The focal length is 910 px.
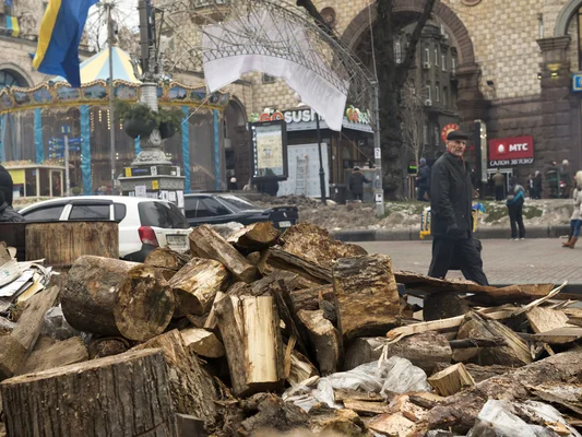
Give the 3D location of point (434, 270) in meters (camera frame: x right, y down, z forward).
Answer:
(1.48, 0.54, 9.39)

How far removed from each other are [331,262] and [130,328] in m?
1.73

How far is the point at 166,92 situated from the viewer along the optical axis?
36161 millimetres

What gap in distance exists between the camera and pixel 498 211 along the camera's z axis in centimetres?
2641

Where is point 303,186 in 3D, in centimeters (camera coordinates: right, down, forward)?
(52, -141, 3972)

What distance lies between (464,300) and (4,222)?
13.4 ft

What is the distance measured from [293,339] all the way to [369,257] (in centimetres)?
73

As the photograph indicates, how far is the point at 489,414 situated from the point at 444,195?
554 cm

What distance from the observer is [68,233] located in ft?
25.6

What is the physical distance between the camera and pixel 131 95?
3575cm

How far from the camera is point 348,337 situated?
5.30 m

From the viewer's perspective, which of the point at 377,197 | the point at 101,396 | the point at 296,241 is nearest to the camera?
the point at 101,396

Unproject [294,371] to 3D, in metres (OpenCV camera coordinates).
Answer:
(0.02, 0.84, 4.96)

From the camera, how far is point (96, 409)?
12.5ft

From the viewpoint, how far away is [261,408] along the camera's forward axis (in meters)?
4.13

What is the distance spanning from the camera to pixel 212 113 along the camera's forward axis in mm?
38014

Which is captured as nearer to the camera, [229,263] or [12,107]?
[229,263]

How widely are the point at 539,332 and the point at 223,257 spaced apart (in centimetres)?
203

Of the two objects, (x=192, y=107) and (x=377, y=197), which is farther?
(x=192, y=107)

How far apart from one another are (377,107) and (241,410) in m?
23.3

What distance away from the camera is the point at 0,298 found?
6.46 m

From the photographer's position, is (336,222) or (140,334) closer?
(140,334)

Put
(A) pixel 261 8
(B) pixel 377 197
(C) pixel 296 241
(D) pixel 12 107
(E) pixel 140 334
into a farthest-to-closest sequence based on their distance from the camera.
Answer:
(D) pixel 12 107 > (B) pixel 377 197 > (A) pixel 261 8 > (C) pixel 296 241 > (E) pixel 140 334
